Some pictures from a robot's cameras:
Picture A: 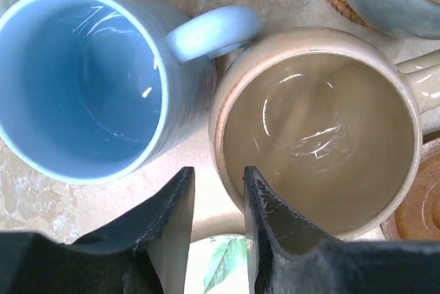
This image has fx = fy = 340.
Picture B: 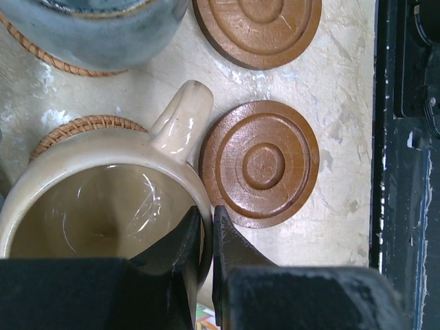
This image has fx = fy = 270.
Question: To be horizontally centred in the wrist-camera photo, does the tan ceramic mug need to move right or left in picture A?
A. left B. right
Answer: A. left

